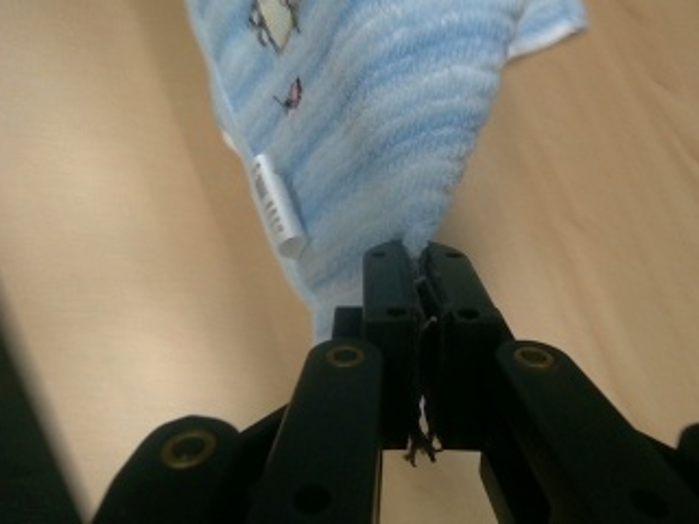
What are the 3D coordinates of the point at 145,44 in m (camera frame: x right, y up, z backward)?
(-0.091, 0.097, -0.213)

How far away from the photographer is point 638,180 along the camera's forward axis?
0.833 ft

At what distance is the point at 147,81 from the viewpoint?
0.21 metres

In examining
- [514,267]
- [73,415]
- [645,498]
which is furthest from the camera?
[514,267]

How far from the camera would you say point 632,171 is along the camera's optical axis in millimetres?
254

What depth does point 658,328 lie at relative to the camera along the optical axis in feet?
0.81

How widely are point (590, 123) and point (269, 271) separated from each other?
0.19 meters

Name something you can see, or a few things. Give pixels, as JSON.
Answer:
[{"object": "white tag", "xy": [276, 208]}]

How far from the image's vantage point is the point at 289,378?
21.2 centimetres

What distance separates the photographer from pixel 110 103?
8.20 inches

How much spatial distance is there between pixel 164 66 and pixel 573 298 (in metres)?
0.23

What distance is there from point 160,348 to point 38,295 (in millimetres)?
53

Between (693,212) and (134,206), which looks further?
(693,212)

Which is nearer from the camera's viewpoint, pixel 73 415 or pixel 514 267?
pixel 73 415

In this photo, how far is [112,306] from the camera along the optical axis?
201 mm

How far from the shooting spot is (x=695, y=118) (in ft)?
0.87

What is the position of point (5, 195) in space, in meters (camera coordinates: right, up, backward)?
(-0.141, 0.027, -0.198)

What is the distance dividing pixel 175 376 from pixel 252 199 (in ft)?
0.27
